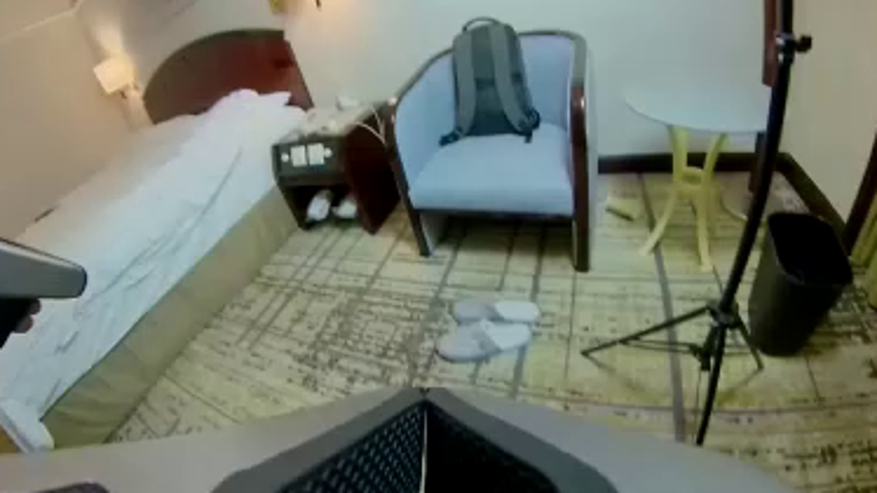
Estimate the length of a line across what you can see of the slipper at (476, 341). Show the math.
Real size: about 27.9 cm
Endpoints: (439, 341), (528, 341)
Size in the image = 528 - 439 = 89 px
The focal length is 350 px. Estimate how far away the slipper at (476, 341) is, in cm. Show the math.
Depth = focal length * real size / size in the image = 350 * 27.9 / 89 = 109.7 cm
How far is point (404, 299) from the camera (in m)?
1.329
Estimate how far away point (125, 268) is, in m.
1.128
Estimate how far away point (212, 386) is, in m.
1.172
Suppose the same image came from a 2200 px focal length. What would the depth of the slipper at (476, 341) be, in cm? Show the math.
Depth = focal length * real size / size in the image = 2200 * 27.9 / 89 = 689.7 cm
